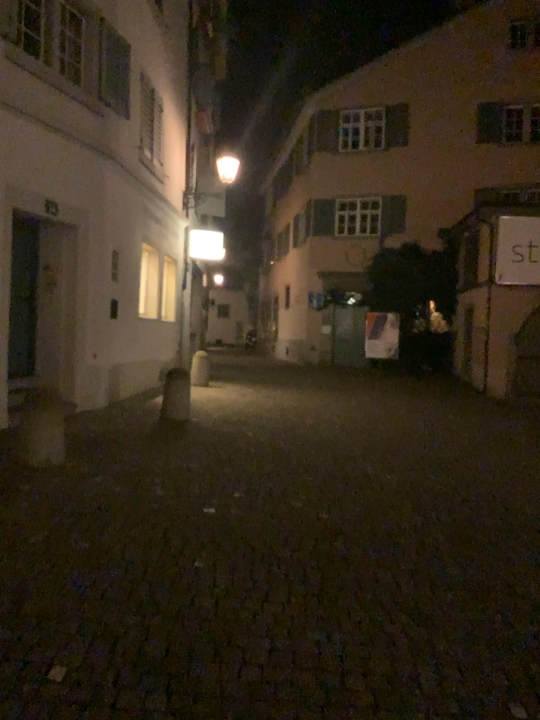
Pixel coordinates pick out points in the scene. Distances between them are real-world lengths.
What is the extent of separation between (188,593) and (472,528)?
2.31 metres

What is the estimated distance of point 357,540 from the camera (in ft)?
13.4

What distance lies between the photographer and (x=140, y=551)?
3586 millimetres

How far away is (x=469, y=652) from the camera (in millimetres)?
2787

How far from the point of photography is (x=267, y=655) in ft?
8.64

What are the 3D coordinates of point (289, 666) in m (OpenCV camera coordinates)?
(0.09, 1.33, 2.56)

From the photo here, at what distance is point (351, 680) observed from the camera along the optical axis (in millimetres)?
2496

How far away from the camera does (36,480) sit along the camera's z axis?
184 inches

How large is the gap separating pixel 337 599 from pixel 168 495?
1.84 metres

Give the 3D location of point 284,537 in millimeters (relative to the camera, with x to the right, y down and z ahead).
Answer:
(101, 1228, 4020)

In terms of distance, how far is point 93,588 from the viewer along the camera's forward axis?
3.10 metres

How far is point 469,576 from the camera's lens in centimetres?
362

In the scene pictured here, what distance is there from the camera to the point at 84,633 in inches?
106

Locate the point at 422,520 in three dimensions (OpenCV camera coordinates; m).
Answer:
(1.15, 1.27, 4.55)
